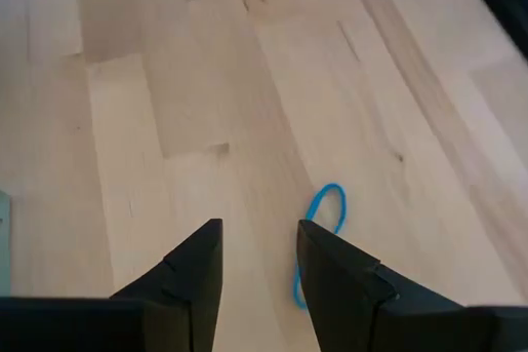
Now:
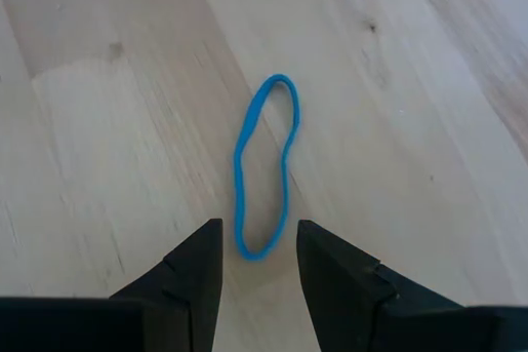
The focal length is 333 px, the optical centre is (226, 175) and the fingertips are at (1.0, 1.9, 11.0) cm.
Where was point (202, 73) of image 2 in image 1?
[281, 173]
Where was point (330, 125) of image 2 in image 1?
[366, 223]
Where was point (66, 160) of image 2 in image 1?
[181, 218]
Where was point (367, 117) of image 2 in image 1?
[393, 221]
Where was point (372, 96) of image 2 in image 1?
[397, 207]
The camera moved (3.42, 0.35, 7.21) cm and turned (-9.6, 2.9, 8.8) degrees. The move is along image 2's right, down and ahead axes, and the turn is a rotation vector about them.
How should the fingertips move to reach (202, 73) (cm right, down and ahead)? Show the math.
Match in image 1: (281, 173)
Lens distortion: small
With the camera's turn undone = (281, 173) rotated by (9.6, -2.9, -8.8) degrees = (259, 110)
Shift in x = 259 − 202 = 57 px
Pixels from centre = 259 − 226 = 33 px
Depth = (focal length × move right − pixels from centre × move ahead) / shift = (333 × 3.42 − 33 × 7.21) / 57 = (1138.86 − 237.93) / 57 = 900.93 / 57 = 15.8 cm
Right of the camera = (x − centre x) × depth / focal length = (202 − 226) × 15.8 / 333 = -1.1 cm
Down from the camera = (y − centre y) × depth / focal length = (73 − 175) × 15.8 / 333 = -4.8 cm
From the fingertips = (right, down, depth) − fingertips = (-1.1, -4.8, 15.8) − (1.0, 1.9, 11.0) = (-2.1, -6.7, 4.8) cm
Between the fingers? no
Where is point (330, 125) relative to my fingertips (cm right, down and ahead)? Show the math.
Match in image 1: (366, 223)
Lens distortion: small
With the camera's turn undone = (366, 223) rotated by (9.6, -2.9, -8.8) degrees = (347, 147)
Shift in y = 147 − 125 = 22 px
Pixels from centre = 147 − 175 = -28 px
Depth = (focal length × move down − pixels from centre × move ahead) / shift = (333 × 0.35 − (-28) × 7.21) / 22 = (116.55 − (-201.88)) / 22 = 318.43 / 22 = 14.5 cm
Right of the camera = (x − centre x) × depth / focal length = (330 − 226) × 14.5 / 333 = 4.5 cm
Down from the camera = (y − centre y) × depth / focal length = (125 − 175) × 14.5 / 333 = -2.2 cm
From the fingertips = (right, down, depth) − fingertips = (4.5, -2.2, 14.5) − (1.0, 1.9, 11.0) = (3.5, -4.1, 3.5) cm
Between the fingers? no
